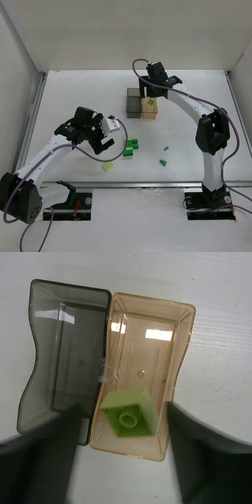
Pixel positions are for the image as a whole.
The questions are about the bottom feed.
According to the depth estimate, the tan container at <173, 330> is 257 mm from the camera.
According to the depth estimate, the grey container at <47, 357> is 261 mm from the camera.
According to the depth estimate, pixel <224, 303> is 248 mm from the camera.
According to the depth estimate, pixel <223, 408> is 265 mm from the camera.
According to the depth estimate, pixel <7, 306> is 271 mm from the camera.
